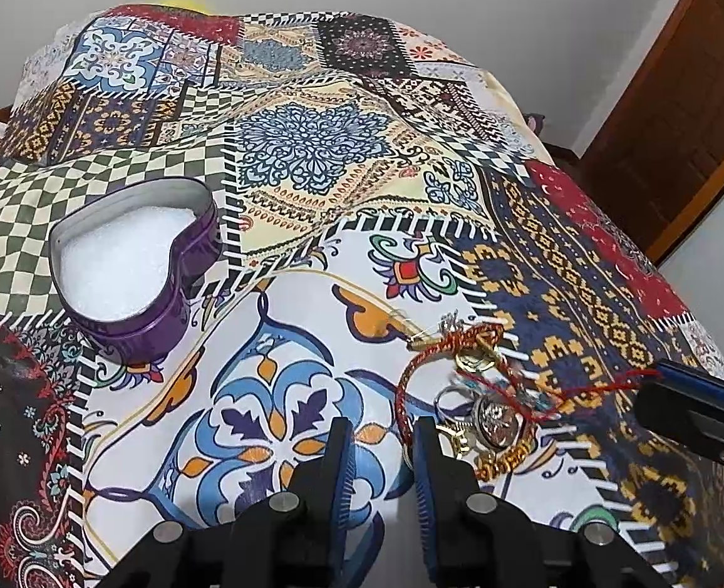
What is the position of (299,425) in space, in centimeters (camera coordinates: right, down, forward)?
(-2.1, 4.3, 12.2)

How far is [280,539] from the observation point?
65mm

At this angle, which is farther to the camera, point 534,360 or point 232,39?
point 232,39

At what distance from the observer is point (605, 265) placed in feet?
0.82

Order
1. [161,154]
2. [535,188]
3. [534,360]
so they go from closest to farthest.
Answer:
[534,360] → [161,154] → [535,188]

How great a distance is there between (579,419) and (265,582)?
13.4 cm

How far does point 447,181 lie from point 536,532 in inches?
8.54

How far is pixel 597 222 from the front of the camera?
29.0 cm

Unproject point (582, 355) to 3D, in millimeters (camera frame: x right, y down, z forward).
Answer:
(104, 28, 160)

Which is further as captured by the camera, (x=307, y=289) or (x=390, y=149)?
(x=390, y=149)

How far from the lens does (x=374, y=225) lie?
0.646 ft

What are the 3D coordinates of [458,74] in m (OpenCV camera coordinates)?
(0.157, -0.381, 0.571)

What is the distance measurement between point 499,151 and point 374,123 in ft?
0.41

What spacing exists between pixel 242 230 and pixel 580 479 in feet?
0.69

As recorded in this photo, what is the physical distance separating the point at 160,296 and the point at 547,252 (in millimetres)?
238

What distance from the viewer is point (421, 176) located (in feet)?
0.75

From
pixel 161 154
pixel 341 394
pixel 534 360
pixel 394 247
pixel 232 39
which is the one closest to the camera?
pixel 341 394

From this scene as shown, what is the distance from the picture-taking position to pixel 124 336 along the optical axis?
145 mm

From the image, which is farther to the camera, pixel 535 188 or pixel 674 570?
pixel 535 188

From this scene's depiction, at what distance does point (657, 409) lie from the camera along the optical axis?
86 millimetres

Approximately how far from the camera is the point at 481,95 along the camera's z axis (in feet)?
1.85

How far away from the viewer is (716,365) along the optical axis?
20.5 centimetres

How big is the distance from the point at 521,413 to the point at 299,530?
0.332 feet
